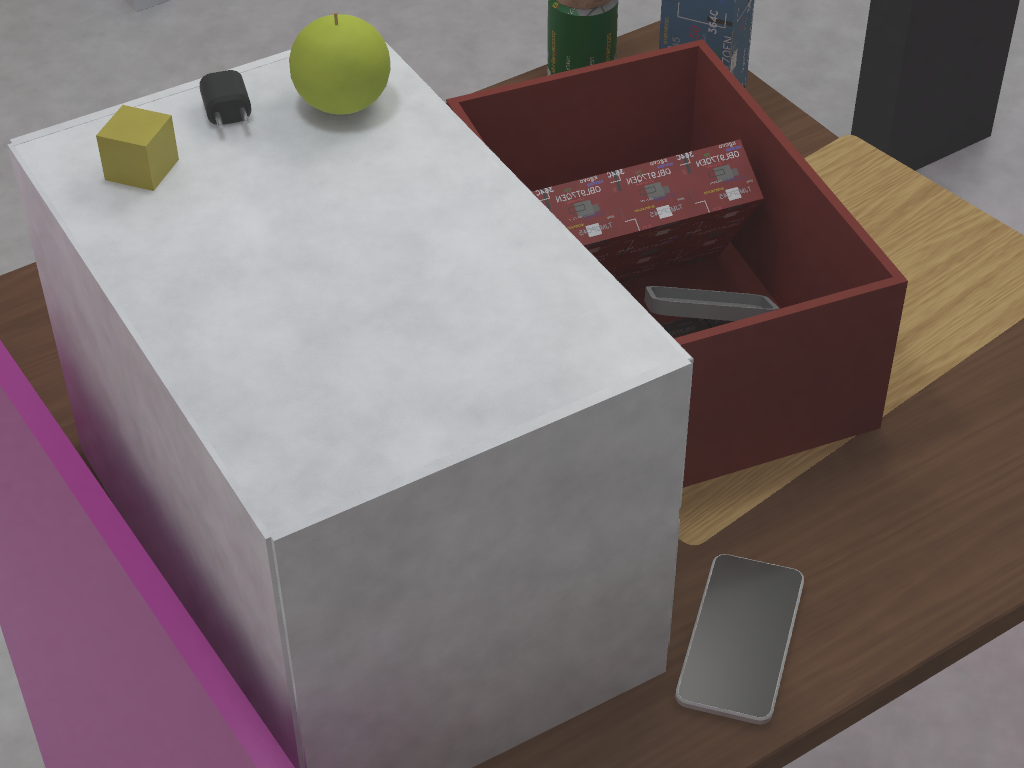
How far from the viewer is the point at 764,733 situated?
1.38 m

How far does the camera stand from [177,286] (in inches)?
49.29

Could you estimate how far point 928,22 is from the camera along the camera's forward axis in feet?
10.32

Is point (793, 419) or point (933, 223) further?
point (933, 223)

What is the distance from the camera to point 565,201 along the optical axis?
5.266 feet

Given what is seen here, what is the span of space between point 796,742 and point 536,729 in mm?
195

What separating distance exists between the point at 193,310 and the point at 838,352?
561 mm

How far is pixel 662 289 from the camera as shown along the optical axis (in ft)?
5.30

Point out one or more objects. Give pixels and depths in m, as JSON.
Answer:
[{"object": "plug", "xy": [225, 98], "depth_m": 1.369}, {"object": "tray", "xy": [706, 308], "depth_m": 1.526}]

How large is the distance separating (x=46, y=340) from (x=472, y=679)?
62.7 centimetres

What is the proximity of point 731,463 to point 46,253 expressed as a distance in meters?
0.59

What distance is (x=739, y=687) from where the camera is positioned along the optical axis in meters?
1.40

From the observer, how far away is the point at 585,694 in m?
1.38

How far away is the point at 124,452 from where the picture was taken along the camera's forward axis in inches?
55.48

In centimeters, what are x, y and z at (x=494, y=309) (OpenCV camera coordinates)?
(-1.2, -5.0, 123.3)

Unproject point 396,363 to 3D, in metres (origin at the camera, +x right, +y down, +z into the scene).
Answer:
(-0.075, -0.013, 1.195)

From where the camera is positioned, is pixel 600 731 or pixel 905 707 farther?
pixel 905 707

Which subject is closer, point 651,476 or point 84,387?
point 651,476
